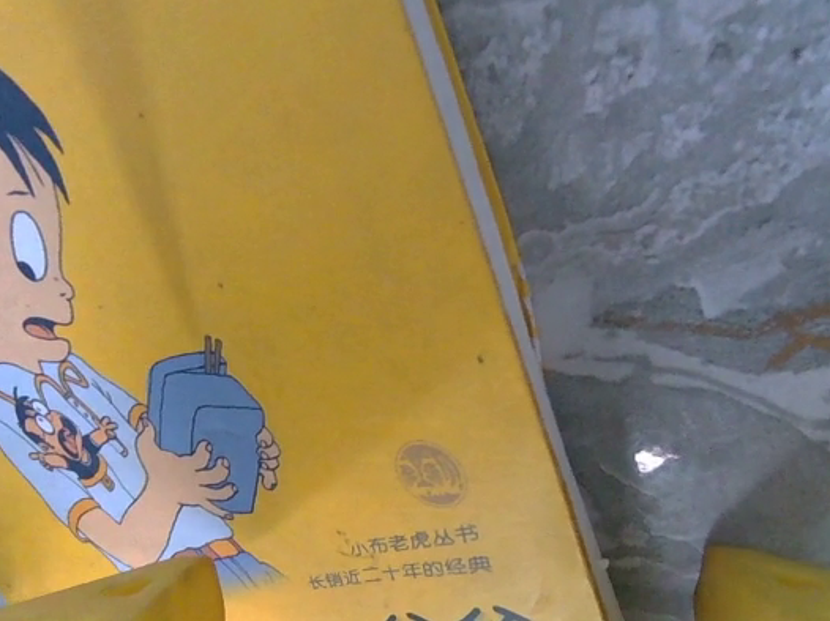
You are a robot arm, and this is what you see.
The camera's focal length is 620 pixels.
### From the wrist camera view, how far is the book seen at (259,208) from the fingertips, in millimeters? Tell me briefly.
approx 61 mm

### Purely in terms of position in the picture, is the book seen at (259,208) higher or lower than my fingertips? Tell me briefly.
The book seen at (259,208) is higher in the picture.

